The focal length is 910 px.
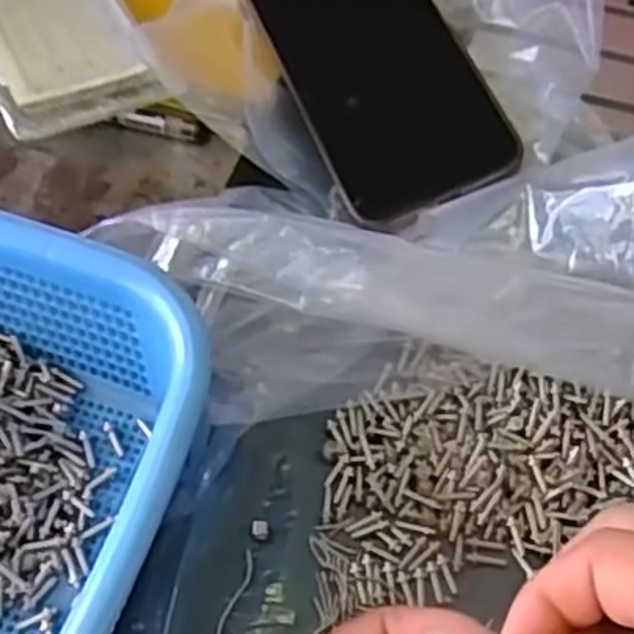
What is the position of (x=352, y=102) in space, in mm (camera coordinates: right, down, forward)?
(16, -92, 407)

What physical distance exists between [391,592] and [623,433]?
0.108 metres

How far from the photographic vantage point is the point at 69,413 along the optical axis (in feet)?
1.169

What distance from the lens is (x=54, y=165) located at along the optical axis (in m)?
0.409

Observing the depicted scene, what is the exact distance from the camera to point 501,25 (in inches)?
16.66

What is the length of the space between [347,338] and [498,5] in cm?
17.3

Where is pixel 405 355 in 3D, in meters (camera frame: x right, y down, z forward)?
(0.036, 0.016, 0.368)

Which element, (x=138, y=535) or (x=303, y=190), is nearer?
(x=138, y=535)

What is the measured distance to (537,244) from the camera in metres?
0.349

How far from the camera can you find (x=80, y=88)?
39.8 cm

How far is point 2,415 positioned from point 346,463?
0.427 ft

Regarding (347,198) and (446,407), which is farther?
(347,198)

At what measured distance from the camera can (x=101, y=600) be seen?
0.821 feet

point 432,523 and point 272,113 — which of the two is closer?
point 432,523

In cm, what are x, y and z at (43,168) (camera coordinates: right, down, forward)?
(-11.8, -6.3, 40.8)

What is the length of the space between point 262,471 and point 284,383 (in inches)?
1.37

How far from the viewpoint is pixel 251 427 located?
339 mm

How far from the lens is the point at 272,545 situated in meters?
0.332

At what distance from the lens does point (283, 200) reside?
15.26 inches

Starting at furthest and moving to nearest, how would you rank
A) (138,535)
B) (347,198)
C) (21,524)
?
(347,198) > (21,524) > (138,535)

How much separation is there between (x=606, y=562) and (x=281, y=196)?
0.217 metres

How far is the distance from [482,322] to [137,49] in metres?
0.192

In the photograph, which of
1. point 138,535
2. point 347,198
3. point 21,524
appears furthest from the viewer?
point 347,198
